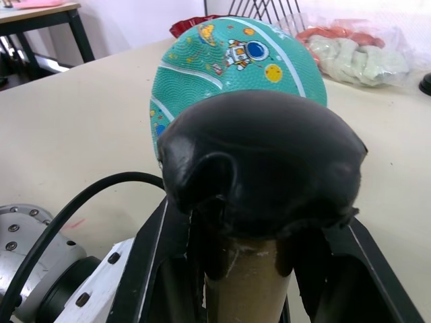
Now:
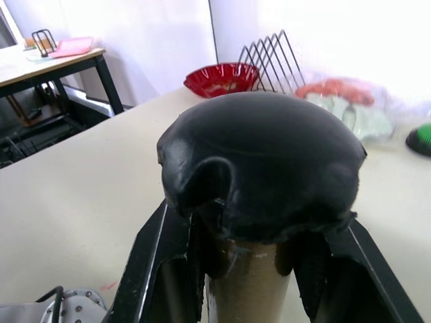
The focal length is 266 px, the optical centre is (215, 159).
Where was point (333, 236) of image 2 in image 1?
on the gripper
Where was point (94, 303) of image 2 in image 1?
[41, 223]
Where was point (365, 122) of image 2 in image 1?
[378, 61]
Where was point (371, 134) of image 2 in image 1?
[386, 73]
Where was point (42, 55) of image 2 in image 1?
[6, 6]
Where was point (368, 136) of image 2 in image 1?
[383, 74]
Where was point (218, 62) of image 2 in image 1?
[207, 16]
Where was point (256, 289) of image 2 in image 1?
on the gripper
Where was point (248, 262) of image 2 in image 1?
on the gripper
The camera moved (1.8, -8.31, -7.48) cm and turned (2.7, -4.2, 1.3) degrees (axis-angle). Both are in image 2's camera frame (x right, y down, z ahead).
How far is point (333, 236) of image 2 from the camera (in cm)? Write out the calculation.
Same point in image 1: it moves with the camera, so can't triangulate
Estimated depth ≈ 6.5 cm
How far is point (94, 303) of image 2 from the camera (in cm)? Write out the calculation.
Same point in image 1: (41, 223)
Lens distortion: small
With the camera's turn undone = (41, 223) rotated by (-2.7, 4.2, -1.3) degrees = (67, 237)
Disparity in y = 237 - 303 = -66 px
Pixels from centre = 237 - 159 = 78 px
Depth = (focal length × move down - pixels from centre × move ahead) / disparity = (266 × (-8.31) - 78 × (-7.48)) / (-66) = (-2210.46 - (-583.44)) / (-66) = -1627.02 / (-66) = 24.7 cm
